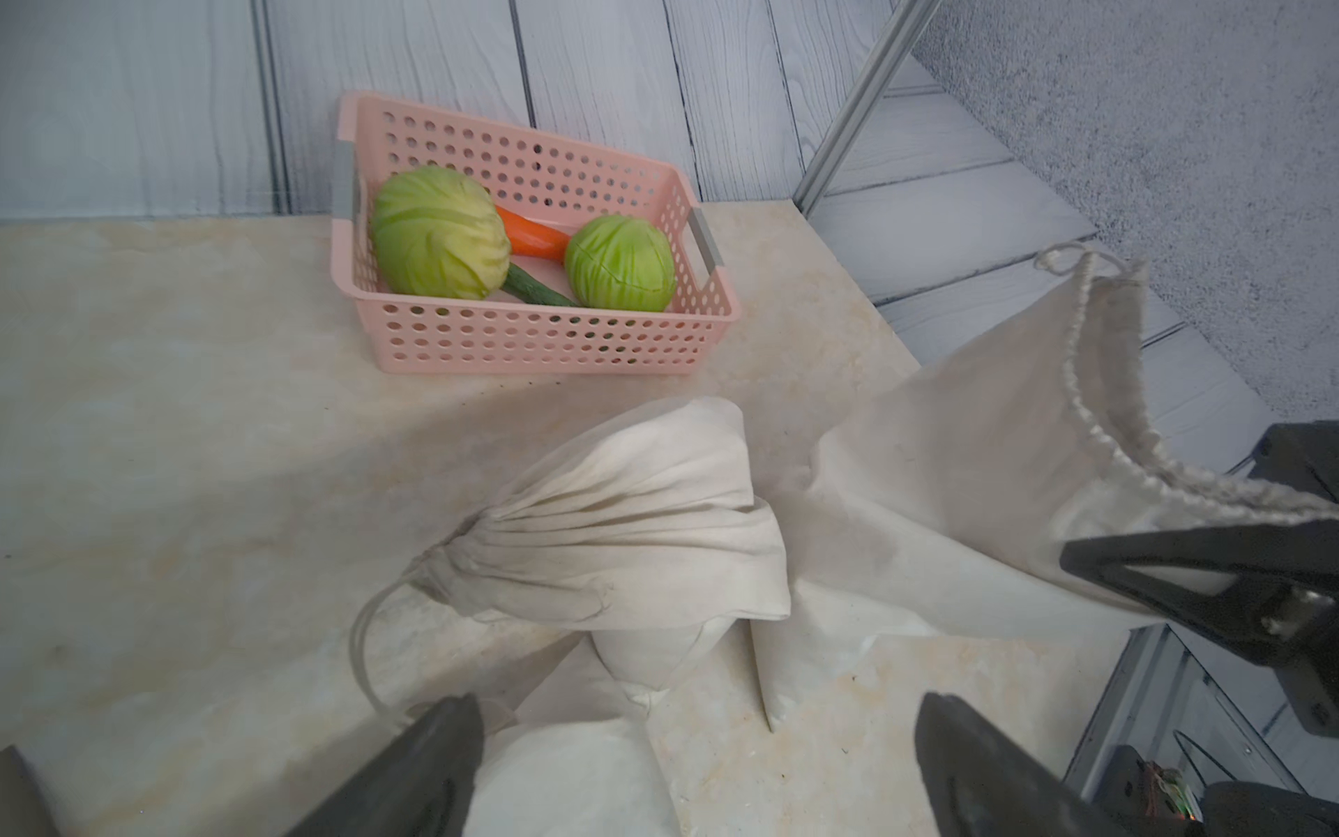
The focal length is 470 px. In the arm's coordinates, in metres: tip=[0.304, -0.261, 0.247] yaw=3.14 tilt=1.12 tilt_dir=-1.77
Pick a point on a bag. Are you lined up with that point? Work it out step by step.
Bag: pixel (936, 542)
Where the gripper would land if lowered vertically: (560, 757)
Gap right in the picture ≈ 0.150 m
Gap up in the picture ≈ 0.079 m
Picture right, in the arm's axes = (cos(yaw), sin(yaw)) = (cos(3.14), sin(3.14)) = (-1.000, 0.002)
Picture up, in the arm's axes = (-sin(yaw), cos(yaw)) = (-0.002, -1.000)
Move = gap right × picture right + gap up × picture up = 0.150 × (-1.000, 0.002) + 0.079 × (-0.002, -1.000) = (-0.150, -0.079) m
Goal = tip + move = (0.304, -0.261) + (-0.150, -0.079) = (0.154, -0.340) m
Distance to move = √((-0.150)² + (-0.079)²) = 0.170 m
Lined up (within 0.02 m)? 0.170 ≥ 0.02, so no
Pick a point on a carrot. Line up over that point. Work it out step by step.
Carrot: pixel (537, 239)
Where the gripper would land if lowered vertically: (560, 757)
Gap right in the picture ≈ -0.071 m
Gap up in the picture ≈ 0.380 m
Picture right, in the arm's axes = (cos(yaw), sin(yaw)) = (cos(3.14), sin(3.14)) = (-1.000, 0.002)
Picture up, in the arm's axes = (-sin(yaw), cos(yaw)) = (-0.002, -1.000)
Move = gap right × picture right + gap up × picture up = -0.071 × (-1.000, 0.002) + 0.380 × (-0.002, -1.000) = (0.070, -0.380) m
Goal = tip + move = (0.304, -0.261) + (0.070, -0.380) = (0.374, -0.641) m
Distance to move = √(0.070² + (-0.380)²) = 0.386 m
Lined up before moving (within 0.02 m)? 0.386 ≥ 0.02, so no
